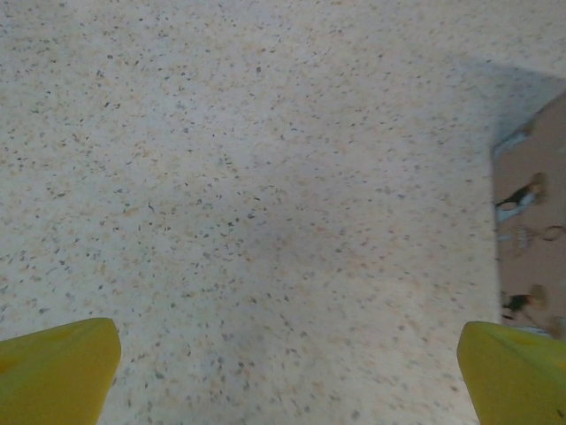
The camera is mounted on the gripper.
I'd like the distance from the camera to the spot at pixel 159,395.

Roughly 15.7 cm from the viewpoint.

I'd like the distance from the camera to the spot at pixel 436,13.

Roughly 29.0 cm from the viewpoint.

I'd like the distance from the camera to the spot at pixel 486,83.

Roughly 26.3 cm from the viewpoint.

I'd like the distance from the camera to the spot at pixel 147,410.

Roughly 15.4 cm from the viewpoint.

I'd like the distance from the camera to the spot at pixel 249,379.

Roughly 16.4 cm from the viewpoint.

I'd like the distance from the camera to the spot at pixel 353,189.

Roughly 21.2 cm from the viewpoint.

